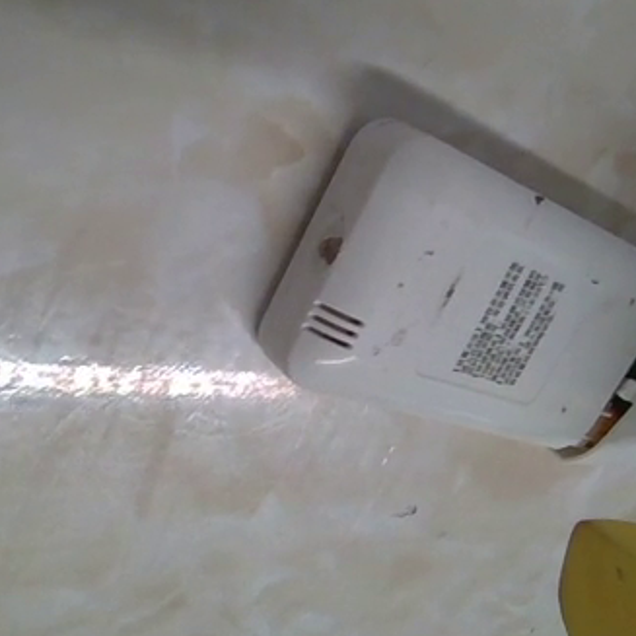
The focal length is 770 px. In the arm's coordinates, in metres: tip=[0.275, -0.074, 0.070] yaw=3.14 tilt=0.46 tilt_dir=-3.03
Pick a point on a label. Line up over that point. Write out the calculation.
Label: pixel (518, 318)
Going straight down, the gripper lands at: (98, 347)
Error right in the image ≈ 0.084 m
Error up in the image ≈ -0.003 m
Image right, in the arm's axes = (cos(yaw), sin(yaw)) = (cos(3.14), sin(3.14)) = (-1.000, 0.002)
Image up, in the arm's axes = (-sin(yaw), cos(yaw)) = (-0.002, -1.000)
Move = error right × image right + error up × image up = 0.084 × (-1.000, 0.002) + (-0.003) × (-0.002, -1.000) = (-0.084, 0.003) m
Target = tip + move = (0.275, -0.074) + (-0.084, 0.003) = (0.191, -0.071) m
Distance to move = √((-0.084)² + 0.003²) = 0.084 m
Lined up before moving (within 0.02 m)? 0.084 ≥ 0.02, so no
